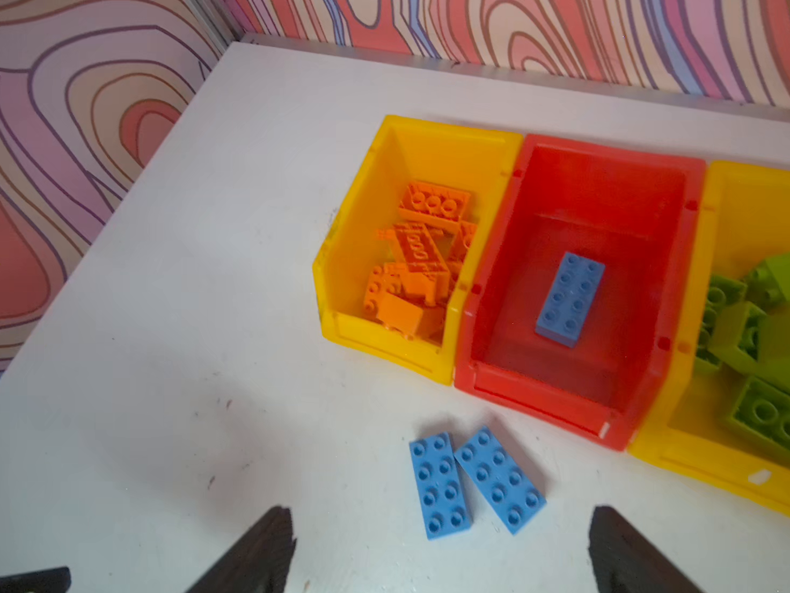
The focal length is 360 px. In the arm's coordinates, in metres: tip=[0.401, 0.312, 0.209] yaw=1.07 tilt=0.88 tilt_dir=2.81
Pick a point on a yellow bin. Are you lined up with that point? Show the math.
Yellow bin: pixel (787, 204)
Going straight down, the gripper lands at: (490, 502)
Error right in the image ≈ 0.201 m
Error up in the image ≈ 0.168 m
Image right, in the arm's axes = (cos(yaw), sin(yaw)) = (cos(1.07), sin(1.07)) = (0.480, 0.877)
Image up, in the arm's axes = (-sin(yaw), cos(yaw)) = (-0.877, 0.480)
Move = error right × image right + error up × image up = 0.201 × (0.480, 0.877) + 0.168 × (-0.877, 0.480) = (-0.051, 0.257) m
New position = tip + move = (0.401, 0.312) + (-0.051, 0.257) = (0.350, 0.569) m
Distance to move = √((-0.051)² + 0.257²) = 0.262 m
Lined up (within 0.02 m)? 0.262 ≥ 0.02, so no
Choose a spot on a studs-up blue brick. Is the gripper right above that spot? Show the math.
Studs-up blue brick: pixel (579, 274)
Going straight down, the gripper lands at: (490, 502)
Error right in the image ≈ 0.079 m
Error up in the image ≈ 0.158 m
Image right, in the arm's axes = (cos(yaw), sin(yaw)) = (cos(1.07), sin(1.07)) = (0.480, 0.877)
Image up, in the arm's axes = (-sin(yaw), cos(yaw)) = (-0.877, 0.480)
Move = error right × image right + error up × image up = 0.079 × (0.480, 0.877) + 0.158 × (-0.877, 0.480) = (-0.101, 0.145) m
New position = tip + move = (0.401, 0.312) + (-0.101, 0.145) = (0.300, 0.457) m
Distance to move = √((-0.101)² + 0.145²) = 0.177 m
Lined up (within 0.02 m)? 0.177 ≥ 0.02, so no
